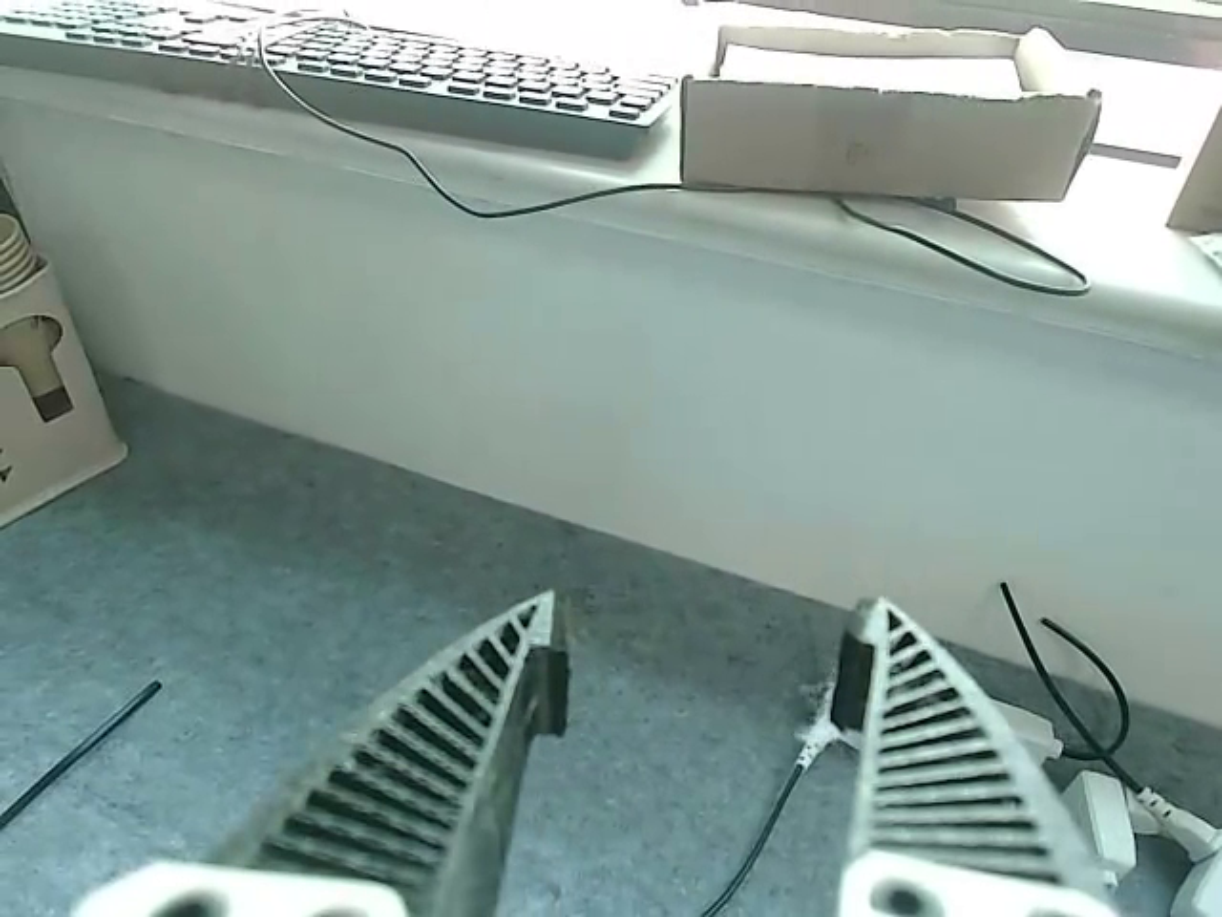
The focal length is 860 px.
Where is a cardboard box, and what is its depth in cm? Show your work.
Location: (888, 134)
Edge pixels: (682, 106), (1098, 117)
Apparent size = √((1098 - 682)² + (117 - 106)²) = 416 px
Physical size ≈ 18.1 cm
Distance from the camera = focal length × physical size / apparent size = 860 × 18.1 / 416 = 37.4 cm
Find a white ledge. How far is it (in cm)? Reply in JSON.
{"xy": [575, 383], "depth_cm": 54.5}
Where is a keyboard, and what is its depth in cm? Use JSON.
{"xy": [384, 65], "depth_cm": 46.9}
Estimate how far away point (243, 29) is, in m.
0.508
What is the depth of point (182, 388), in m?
0.712
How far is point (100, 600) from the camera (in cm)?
54.7
